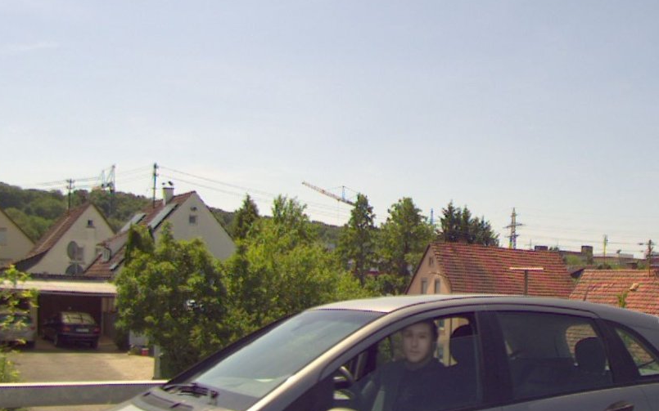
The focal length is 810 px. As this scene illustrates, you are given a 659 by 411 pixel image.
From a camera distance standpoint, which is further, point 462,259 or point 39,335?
point 462,259

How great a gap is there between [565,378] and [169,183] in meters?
48.9

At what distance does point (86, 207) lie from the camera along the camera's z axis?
62.5 m

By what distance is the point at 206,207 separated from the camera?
49.1 meters

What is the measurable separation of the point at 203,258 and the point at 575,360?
63.7 ft

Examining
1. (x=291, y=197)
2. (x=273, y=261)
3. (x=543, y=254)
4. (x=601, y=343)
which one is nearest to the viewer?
(x=601, y=343)

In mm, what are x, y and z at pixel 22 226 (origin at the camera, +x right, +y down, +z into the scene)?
(-28975, 2231, 81004)

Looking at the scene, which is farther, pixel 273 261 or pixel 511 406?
pixel 273 261

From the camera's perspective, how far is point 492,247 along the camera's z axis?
71499 millimetres

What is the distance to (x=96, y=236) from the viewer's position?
6268 cm

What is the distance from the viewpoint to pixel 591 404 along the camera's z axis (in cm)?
391

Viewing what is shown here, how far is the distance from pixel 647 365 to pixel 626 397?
36cm

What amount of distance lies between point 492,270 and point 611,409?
66.5m

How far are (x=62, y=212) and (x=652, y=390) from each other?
6473 cm

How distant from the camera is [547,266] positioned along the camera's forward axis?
240 feet

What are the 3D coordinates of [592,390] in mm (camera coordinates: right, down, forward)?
(1496, 1005, 4372)

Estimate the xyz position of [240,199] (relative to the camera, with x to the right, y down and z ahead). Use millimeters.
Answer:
(-6347, -283, 60839)

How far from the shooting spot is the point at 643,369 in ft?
15.0

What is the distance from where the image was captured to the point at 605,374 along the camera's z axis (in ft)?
14.8

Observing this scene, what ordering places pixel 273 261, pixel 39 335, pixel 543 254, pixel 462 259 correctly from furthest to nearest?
1. pixel 543 254
2. pixel 462 259
3. pixel 39 335
4. pixel 273 261

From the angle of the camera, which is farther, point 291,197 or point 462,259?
point 462,259

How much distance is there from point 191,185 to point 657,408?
45.7 m

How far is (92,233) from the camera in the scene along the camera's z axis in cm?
6258
